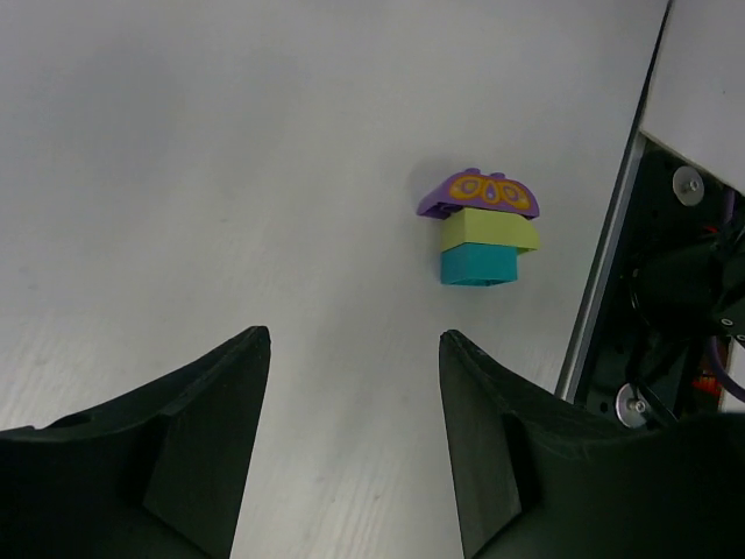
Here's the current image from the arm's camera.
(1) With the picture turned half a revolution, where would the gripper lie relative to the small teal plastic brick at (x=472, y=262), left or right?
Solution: right
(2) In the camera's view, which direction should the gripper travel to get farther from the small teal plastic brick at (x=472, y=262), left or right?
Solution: left
